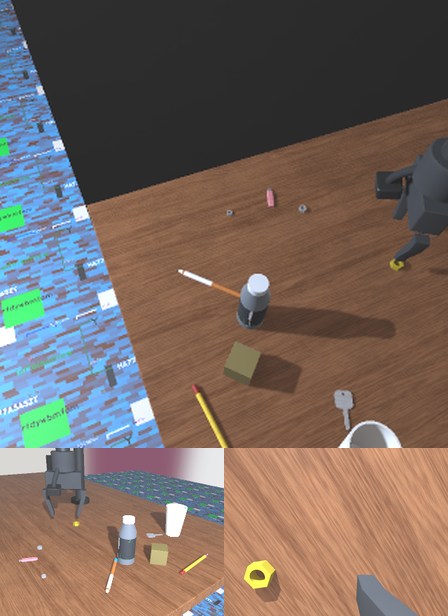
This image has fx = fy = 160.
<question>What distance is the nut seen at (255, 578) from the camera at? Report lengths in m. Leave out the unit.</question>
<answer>0.132</answer>
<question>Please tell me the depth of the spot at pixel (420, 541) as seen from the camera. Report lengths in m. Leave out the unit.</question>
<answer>0.133</answer>
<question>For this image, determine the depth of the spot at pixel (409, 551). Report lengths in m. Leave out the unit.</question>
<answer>0.134</answer>
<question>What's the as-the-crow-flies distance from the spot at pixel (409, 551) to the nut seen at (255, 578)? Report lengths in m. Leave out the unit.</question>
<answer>0.130</answer>
